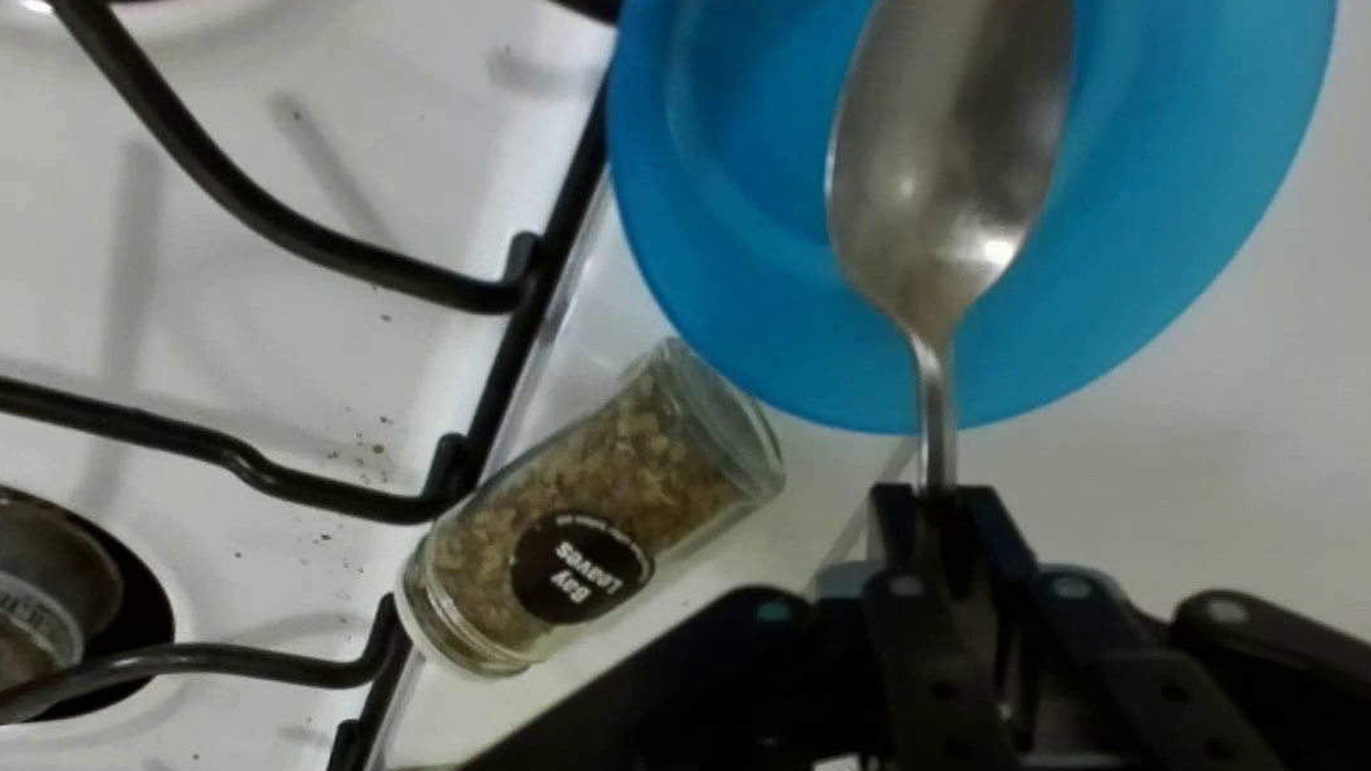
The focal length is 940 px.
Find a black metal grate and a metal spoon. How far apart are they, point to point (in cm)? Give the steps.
Black metal grate: at (516, 295), depth ≈ 18.6 cm
Metal spoon: at (948, 125), depth ≈ 14.9 cm
Difference in the image plane ≈ 8.1 cm
Depth difference = 18.6 − 14.9 = 3.7 cm
Straight-line distance = √(difference in the image plane² + depth difference²) = √(8.1² + 3.7²) = 8.9 cm
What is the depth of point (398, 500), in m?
0.209
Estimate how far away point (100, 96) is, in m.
0.194
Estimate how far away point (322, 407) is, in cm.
24.8
